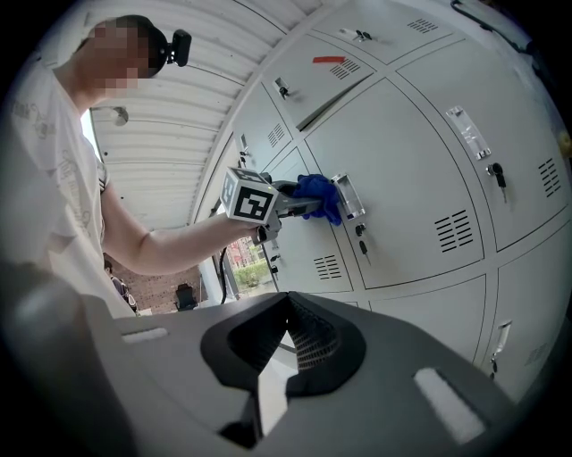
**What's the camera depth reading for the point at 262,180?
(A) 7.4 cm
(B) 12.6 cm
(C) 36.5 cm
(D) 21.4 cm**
D

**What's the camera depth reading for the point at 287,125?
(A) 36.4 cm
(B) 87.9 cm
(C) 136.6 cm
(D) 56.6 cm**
A

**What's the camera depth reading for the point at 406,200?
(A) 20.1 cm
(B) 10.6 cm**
A

